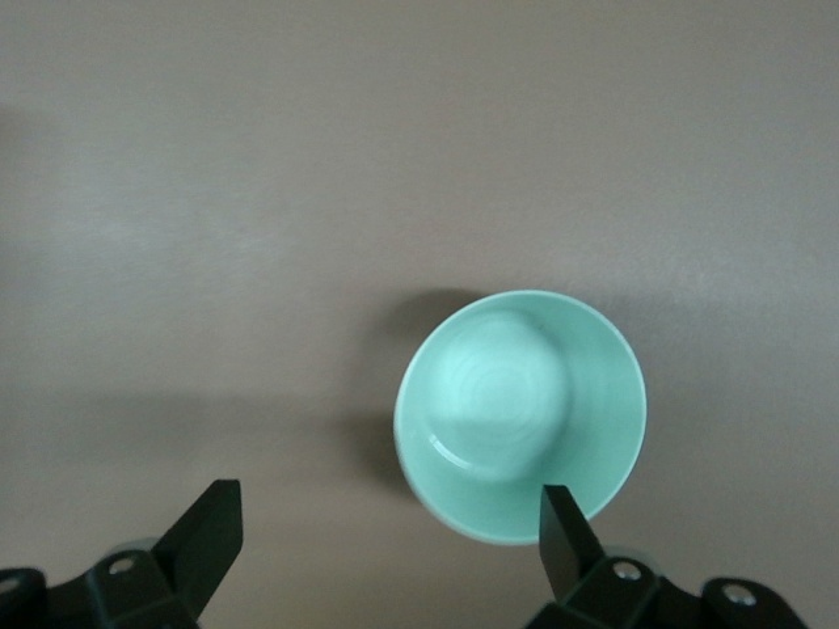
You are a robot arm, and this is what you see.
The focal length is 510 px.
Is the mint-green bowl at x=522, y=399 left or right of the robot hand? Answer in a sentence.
For the mint-green bowl, it's right.

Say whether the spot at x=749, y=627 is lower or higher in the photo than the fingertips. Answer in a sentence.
In the photo, the spot at x=749, y=627 appears lower than the fingertips.

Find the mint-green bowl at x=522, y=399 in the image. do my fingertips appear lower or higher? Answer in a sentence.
The fingertips are lower in the image.

